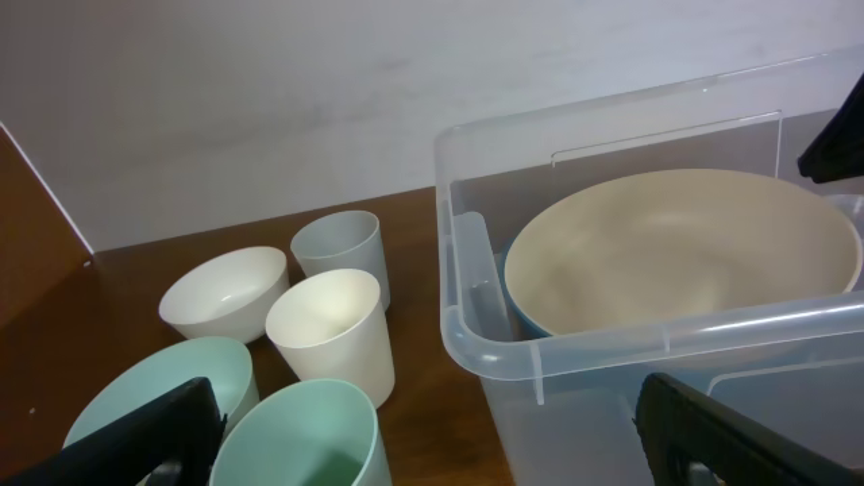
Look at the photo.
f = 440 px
Lateral shift needed to align the end effector with the teal cup at column 304, row 439? Spell it out.
Seven centimetres left
Would the gripper still be short of the teal cup at column 304, row 439 after advancing 20 centimetres in the direction it points? Answer yes or no.
No
